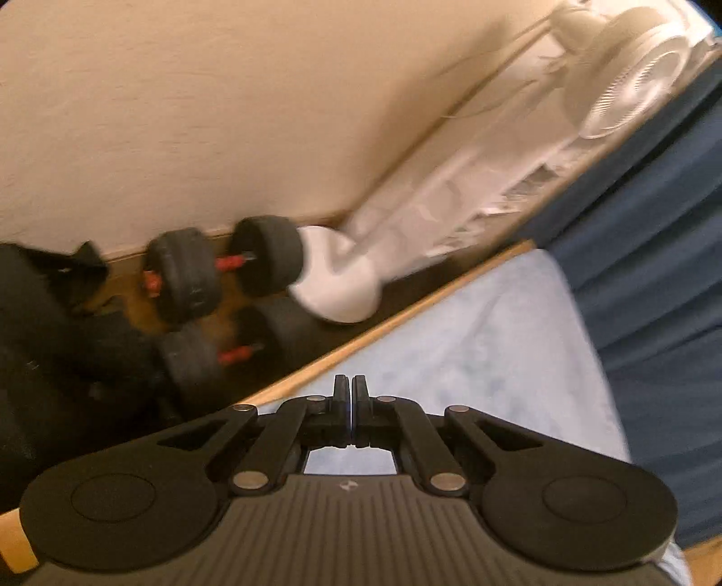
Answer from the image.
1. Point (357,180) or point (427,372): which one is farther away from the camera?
Point (357,180).
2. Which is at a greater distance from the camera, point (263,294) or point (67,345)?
Point (263,294).
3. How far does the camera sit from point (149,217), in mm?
About 566 mm.
